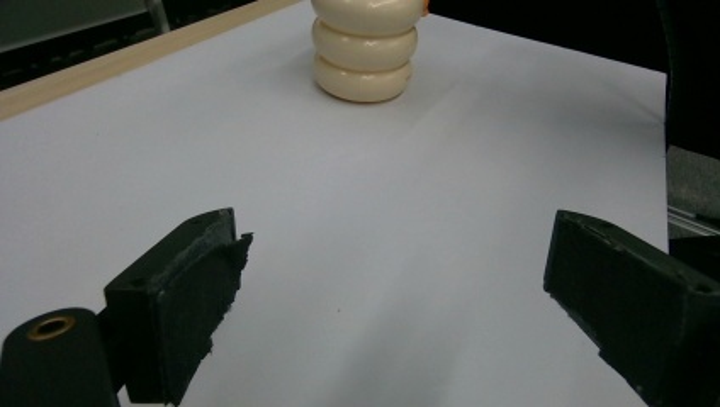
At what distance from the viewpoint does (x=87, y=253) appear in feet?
0.739

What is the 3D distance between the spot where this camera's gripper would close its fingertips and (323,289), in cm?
12.0

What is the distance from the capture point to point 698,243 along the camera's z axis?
1.295ft

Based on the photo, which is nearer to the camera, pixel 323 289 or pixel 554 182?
pixel 323 289

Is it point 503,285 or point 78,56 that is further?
point 78,56

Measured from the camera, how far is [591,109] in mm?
392

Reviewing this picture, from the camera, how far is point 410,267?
0.237m

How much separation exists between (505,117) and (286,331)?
0.969ft

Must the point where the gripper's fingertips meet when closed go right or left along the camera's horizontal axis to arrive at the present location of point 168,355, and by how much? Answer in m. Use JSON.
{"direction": "left", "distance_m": 0.043}

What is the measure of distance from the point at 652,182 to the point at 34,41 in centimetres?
189.7

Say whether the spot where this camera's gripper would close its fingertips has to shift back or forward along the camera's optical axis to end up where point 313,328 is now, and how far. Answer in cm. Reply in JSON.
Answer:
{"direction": "forward", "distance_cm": 9.0}

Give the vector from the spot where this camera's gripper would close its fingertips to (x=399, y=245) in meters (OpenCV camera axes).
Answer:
(0.017, 0.020, 0.135)

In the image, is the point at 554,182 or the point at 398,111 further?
the point at 398,111

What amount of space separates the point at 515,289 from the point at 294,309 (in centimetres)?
13.6

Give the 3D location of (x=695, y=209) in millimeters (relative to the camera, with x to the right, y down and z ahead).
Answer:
(1188, 20, 1296)

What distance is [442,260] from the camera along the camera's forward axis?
0.242 meters

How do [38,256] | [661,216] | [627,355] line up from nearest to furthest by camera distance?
[627,355], [38,256], [661,216]

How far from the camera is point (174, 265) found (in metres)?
0.068

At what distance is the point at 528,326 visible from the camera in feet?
0.701

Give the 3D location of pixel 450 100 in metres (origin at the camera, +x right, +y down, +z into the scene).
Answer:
(0.095, -0.108, 0.385)

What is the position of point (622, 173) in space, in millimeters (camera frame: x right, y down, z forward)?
(229, -26, 320)

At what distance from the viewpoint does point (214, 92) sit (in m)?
0.365

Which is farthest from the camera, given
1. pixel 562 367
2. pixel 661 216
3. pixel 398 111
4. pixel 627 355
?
pixel 398 111

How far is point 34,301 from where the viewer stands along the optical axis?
201mm

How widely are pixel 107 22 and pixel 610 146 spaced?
1933 mm

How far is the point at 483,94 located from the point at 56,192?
392 mm

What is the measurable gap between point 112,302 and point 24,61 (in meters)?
2.096
